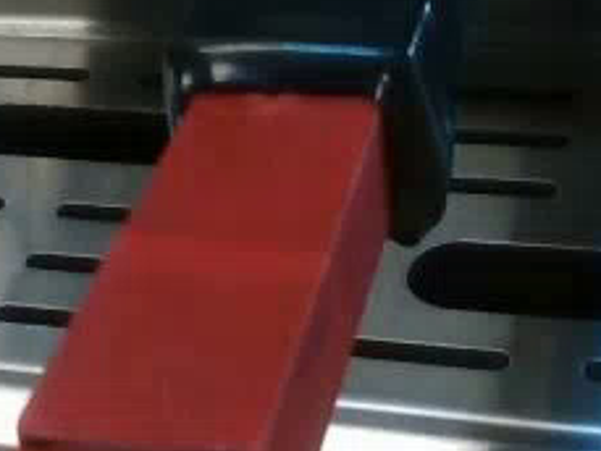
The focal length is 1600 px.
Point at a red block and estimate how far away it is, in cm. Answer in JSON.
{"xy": [174, 423], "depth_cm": 12.5}
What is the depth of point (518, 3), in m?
0.334
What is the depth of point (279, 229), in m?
0.140
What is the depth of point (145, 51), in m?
0.365
